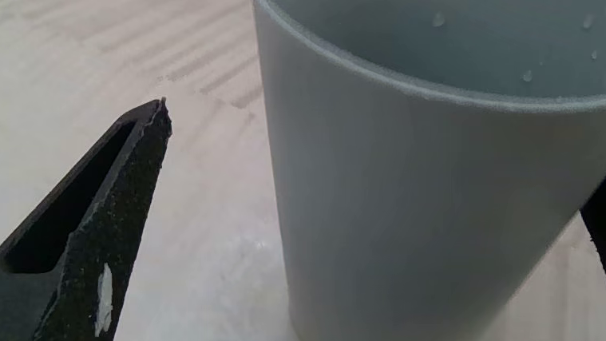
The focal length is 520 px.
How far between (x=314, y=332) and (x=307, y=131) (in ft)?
0.266

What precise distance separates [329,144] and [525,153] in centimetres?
3.1

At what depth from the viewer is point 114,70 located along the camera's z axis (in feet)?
0.920

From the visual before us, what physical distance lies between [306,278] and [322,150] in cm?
5.1

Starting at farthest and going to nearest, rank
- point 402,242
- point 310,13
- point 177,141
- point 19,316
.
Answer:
point 177,141
point 310,13
point 402,242
point 19,316

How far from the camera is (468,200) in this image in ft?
0.281

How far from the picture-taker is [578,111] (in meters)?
0.072

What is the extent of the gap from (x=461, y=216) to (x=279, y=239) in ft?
0.391

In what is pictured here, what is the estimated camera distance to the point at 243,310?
0.180m

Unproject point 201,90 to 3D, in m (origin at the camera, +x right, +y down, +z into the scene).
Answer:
(-0.052, -0.041, 0.268)

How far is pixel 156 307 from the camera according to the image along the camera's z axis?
181mm

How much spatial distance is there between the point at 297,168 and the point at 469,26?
64mm

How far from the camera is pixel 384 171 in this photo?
0.085 m

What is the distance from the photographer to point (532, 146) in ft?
0.250

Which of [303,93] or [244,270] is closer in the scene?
[303,93]

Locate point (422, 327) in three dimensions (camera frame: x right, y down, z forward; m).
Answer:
(0.028, 0.037, 0.124)

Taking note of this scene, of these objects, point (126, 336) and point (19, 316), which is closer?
point (19, 316)

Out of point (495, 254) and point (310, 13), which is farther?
point (310, 13)

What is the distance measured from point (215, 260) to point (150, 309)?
0.091 ft

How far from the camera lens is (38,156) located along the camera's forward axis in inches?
9.15

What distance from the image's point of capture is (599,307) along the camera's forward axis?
181mm

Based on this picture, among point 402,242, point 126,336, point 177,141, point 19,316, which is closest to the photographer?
point 19,316

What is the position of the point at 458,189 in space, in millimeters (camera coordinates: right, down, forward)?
(25, 3, 84)
